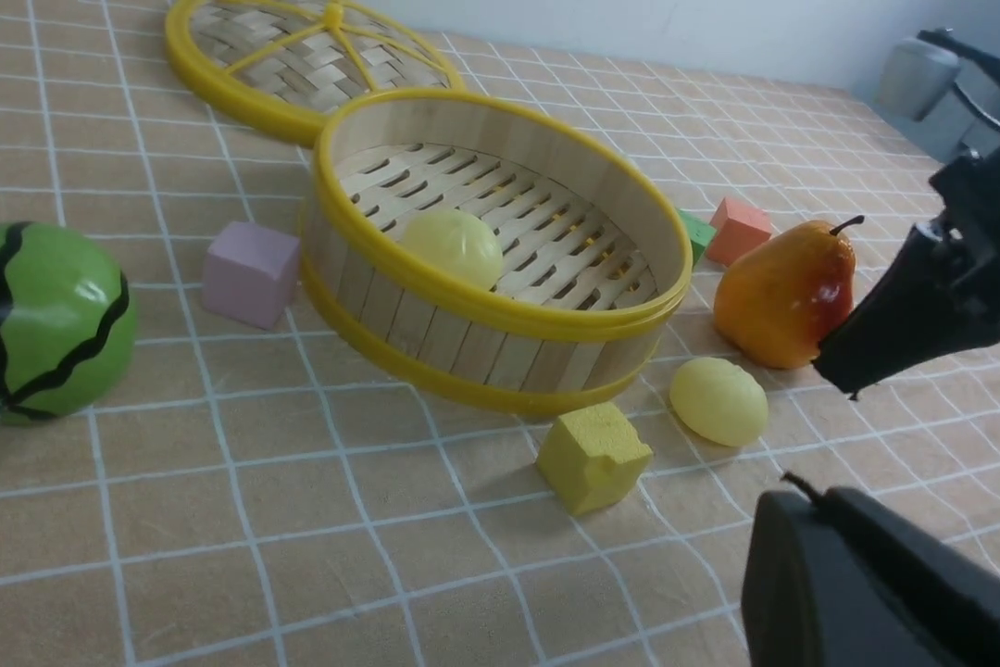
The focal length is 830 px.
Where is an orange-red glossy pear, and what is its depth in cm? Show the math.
Pixel: (780, 291)
Edges: (776, 369), (791, 229)
Apparent size = sqrt((791 - 776)^2 + (369 - 229)^2) = 141 px
Real size ≈ 8.7 cm
Depth = focal length * real size / apparent size = 830 * 8.7 / 141 = 51.2 cm
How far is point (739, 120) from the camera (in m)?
0.912
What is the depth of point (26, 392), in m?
0.305
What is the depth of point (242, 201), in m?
0.499
